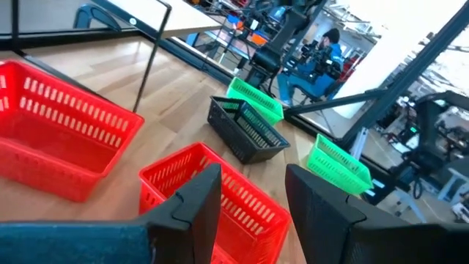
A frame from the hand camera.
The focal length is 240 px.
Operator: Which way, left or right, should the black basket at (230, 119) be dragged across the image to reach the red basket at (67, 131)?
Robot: left
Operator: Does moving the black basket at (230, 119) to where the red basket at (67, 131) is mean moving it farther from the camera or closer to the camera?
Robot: closer
